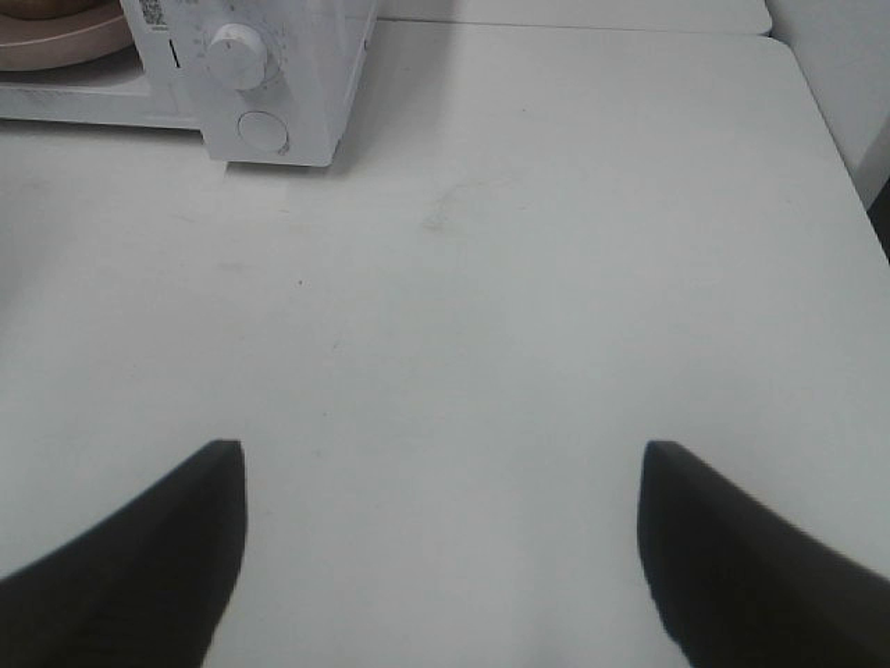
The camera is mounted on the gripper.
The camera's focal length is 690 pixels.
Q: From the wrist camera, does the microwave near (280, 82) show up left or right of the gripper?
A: left
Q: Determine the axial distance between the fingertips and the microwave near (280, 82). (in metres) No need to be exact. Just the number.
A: 0.39
